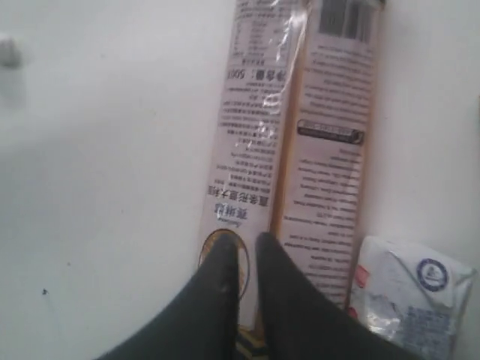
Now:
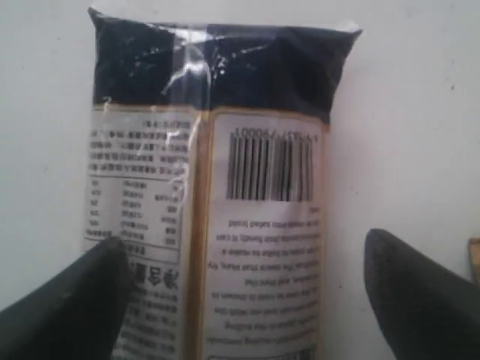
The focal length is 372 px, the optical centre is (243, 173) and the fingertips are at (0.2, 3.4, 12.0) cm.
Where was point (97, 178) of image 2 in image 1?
[239, 22]
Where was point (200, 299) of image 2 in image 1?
[297, 87]
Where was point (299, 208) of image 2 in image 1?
[360, 45]
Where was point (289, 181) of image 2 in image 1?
[356, 28]
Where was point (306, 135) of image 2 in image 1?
[368, 4]
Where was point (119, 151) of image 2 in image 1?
[252, 6]
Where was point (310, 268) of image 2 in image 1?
[363, 84]
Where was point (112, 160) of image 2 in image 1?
[248, 11]
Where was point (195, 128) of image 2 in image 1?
out of view
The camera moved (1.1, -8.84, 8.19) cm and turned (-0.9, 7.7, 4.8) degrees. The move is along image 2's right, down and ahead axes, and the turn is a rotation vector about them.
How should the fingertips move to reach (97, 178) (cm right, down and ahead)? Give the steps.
Match in image 1: (239, 22)
Lens distortion: small
With the camera's turn undone = (239, 22) rotated by (0.9, -7.7, -4.8) degrees = (175, 16)
Parallax in y = 16 - 178 = -162 px
Pixels from centre = 16 - 173 = -157 px
Depth = (focal length * move down - pixels from centre * move ahead) / parallax = (372 * (-8.84) - (-157) * 8.19) / (-162) = (-3288.48 - (-1285.83)) / (-162) = -2002.65 / (-162) = 12.4 cm
Right of the camera = (x - centre x) * depth / focal length = (97 - 243) * 12.4 / 372 = -4.9 cm
Down from the camera = (y - centre y) * depth / focal length = (178 - 173) * 12.4 / 372 = 0.2 cm
Offset = (right, down, depth) - fingertips = (-4.9, 0.2, 12.4) - (0.2, 3.4, 12.0) = (-5.1, -3.2, 0.4) cm
Would the fingertips close on that exact spot? no
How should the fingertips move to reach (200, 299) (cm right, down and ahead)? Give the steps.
Match in image 1: (297, 87)
Lens distortion: small
With the camera's turn undone = (297, 87) rotated by (0.9, -7.7, -4.8) degrees = (239, 80)
Parallax in y = 80 - 299 = -219 px
Pixels from centre = 80 - 173 = -93 px
Depth = (focal length * move down - pixels from centre * move ahead) / parallax = (372 * (-8.84) - (-93) * 8.19) / (-219) = (-3288.48 - (-761.67)) / (-219) = -2526.81 / (-219) = 11.5 cm
Right of the camera = (x - centre x) * depth / focal length = (200 - 243) * 11.5 / 372 = -1.3 cm
Down from the camera = (y - centre y) * depth / focal length = (299 - 173) * 11.5 / 372 = 3.9 cm
Offset = (right, down, depth) - fingertips = (-1.3, 3.9, 11.5) - (0.2, 3.4, 12.0) = (-1.5, 0.5, -0.5) cm
Would the fingertips close on that exact spot? yes
